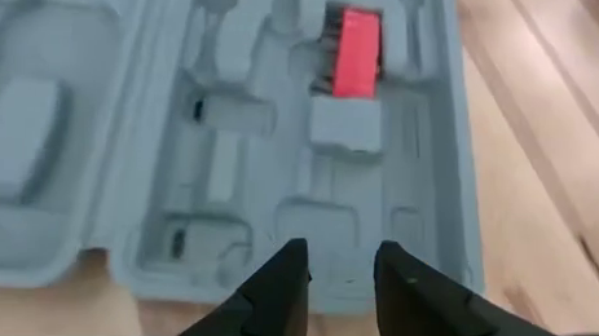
1. Which is further into the scene, the spot at x=514, y=186 or the spot at x=26, y=299?
The spot at x=514, y=186
2. How far away does the spot at x=518, y=127 sit from the point where this was shot? No need to be exact. Spell it out.
Two hundred millimetres
3. Which is the far one, the spot at x=418, y=208 or the spot at x=9, y=246?
The spot at x=418, y=208
4. What distance separates the spot at x=514, y=186 from the spot at x=518, y=127? No need to be exact. Spell it out.
Thirty-three millimetres
5. How far is the spot at x=58, y=22 from where the picture was taken? No need to be exact. Spell it out.
One hundred eighty-one millimetres
